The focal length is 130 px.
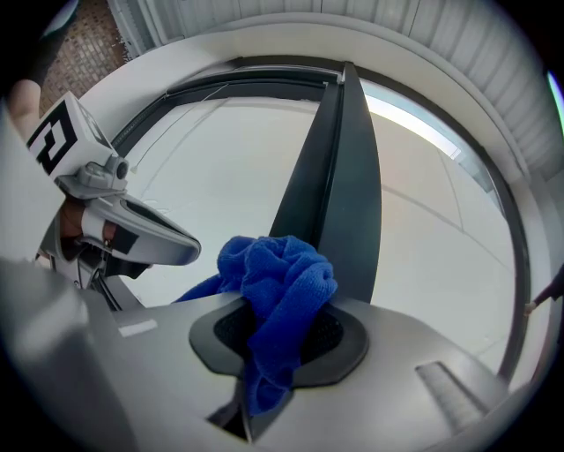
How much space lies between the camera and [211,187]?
0.254 metres

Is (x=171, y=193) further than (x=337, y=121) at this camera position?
Yes

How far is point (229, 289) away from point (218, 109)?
59.7cm

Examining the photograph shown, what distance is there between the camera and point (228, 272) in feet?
0.321

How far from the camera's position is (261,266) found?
86 mm

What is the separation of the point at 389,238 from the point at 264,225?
230mm

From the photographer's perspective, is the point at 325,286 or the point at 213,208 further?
the point at 213,208

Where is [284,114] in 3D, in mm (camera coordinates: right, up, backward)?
(6, 340, -347)

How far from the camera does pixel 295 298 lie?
0.071 m

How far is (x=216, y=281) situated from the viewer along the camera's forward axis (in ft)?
0.331

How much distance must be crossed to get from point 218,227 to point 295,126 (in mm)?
327

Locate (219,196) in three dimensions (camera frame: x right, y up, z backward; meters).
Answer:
(-0.123, 0.053, -0.246)

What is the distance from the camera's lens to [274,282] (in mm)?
83

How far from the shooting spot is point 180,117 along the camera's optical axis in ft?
1.307

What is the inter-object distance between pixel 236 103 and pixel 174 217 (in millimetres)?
476

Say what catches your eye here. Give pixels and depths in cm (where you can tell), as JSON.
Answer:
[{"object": "cloth", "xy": [278, 296], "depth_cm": 8.0}, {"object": "bar", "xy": [339, 177]}]

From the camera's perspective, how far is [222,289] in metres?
0.096
